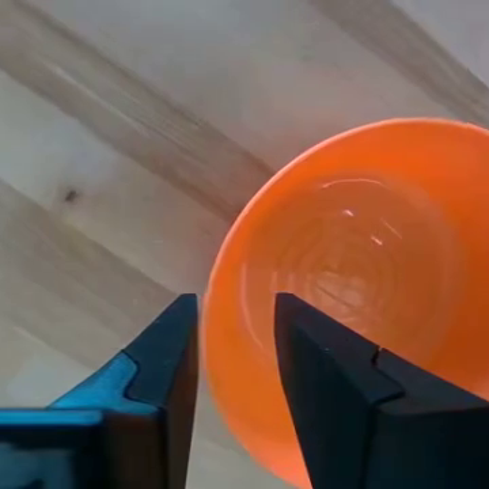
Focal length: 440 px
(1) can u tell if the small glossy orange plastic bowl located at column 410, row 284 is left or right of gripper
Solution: right
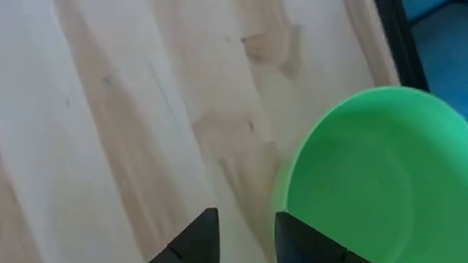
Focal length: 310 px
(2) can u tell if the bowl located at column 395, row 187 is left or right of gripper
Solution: right
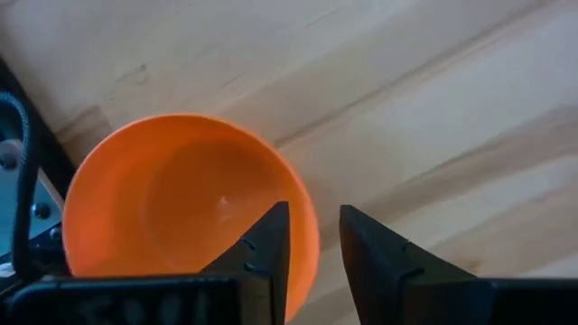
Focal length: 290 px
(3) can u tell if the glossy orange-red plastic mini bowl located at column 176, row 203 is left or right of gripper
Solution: left
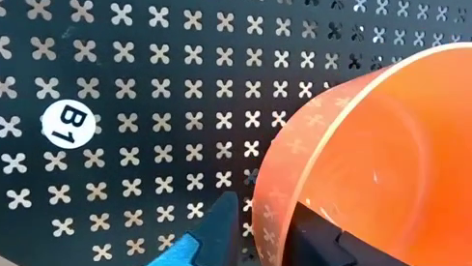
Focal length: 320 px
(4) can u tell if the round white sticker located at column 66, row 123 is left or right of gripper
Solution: left
